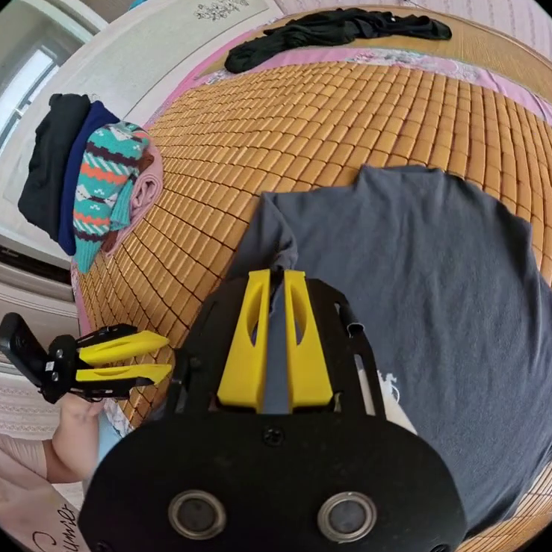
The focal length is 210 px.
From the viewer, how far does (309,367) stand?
0.07 metres

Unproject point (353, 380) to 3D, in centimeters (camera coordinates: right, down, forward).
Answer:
(2.6, 3.5, 6.2)

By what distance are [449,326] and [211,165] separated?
1.256ft

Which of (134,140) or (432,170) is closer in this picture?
(432,170)

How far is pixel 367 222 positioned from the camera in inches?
7.26

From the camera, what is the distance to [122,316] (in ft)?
1.00

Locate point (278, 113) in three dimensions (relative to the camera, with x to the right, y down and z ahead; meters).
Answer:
(0.005, -0.269, 0.287)

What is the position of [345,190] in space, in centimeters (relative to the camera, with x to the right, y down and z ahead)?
(7.2, -8.8, 19.8)

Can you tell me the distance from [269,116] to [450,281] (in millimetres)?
353

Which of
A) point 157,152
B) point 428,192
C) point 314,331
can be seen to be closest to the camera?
point 314,331

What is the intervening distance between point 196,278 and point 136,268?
0.539 ft

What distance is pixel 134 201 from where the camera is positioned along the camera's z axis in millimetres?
345

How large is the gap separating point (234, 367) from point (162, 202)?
0.38m

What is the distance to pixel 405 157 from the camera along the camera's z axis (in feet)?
0.60

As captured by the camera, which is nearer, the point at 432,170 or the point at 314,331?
the point at 314,331

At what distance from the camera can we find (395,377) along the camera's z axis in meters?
0.14

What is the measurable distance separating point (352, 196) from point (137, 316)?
1.114 feet

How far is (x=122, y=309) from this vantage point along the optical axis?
310 mm

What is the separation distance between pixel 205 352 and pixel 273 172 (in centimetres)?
24.3

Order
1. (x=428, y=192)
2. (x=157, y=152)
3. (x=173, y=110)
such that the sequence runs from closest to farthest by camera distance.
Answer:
(x=428, y=192) → (x=157, y=152) → (x=173, y=110)

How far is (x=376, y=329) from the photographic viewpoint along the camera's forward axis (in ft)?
0.52

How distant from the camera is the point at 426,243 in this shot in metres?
0.16

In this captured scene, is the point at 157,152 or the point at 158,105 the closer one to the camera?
the point at 157,152
